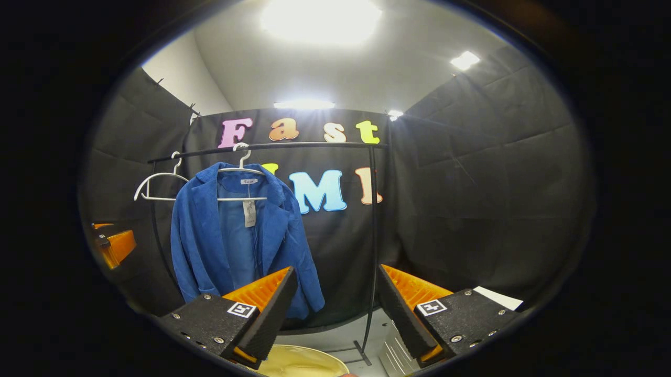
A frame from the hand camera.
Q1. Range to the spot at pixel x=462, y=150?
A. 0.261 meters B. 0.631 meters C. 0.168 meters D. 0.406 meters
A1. B. 0.631 meters

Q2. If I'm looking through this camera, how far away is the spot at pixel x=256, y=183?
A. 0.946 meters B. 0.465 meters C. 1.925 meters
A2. B. 0.465 meters

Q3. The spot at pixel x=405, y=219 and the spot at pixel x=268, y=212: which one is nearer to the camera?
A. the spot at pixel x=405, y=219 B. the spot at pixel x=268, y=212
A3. B. the spot at pixel x=268, y=212

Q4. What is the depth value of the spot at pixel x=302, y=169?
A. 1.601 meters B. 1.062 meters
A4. B. 1.062 meters

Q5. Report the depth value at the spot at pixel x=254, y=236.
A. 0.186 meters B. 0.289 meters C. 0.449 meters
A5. C. 0.449 meters

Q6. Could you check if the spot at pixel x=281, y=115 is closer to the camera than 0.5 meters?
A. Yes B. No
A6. B. No

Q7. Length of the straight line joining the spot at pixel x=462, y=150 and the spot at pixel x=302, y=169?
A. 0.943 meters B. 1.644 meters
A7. A. 0.943 meters

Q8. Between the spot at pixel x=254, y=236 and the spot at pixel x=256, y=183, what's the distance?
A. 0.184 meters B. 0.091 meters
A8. A. 0.184 meters

